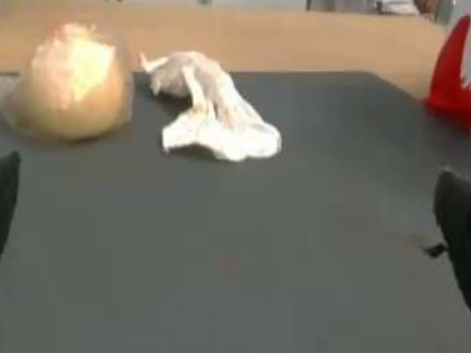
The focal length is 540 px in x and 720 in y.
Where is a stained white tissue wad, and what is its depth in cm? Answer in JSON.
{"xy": [218, 122], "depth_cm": 44.1}
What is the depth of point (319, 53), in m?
0.710
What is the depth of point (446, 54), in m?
0.560
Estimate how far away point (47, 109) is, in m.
0.381
